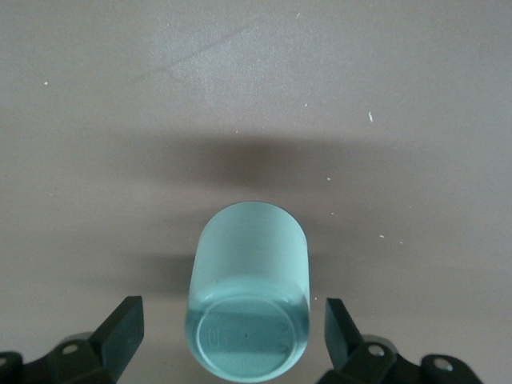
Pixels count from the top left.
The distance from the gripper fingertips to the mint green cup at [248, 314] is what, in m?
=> 0.042 metres
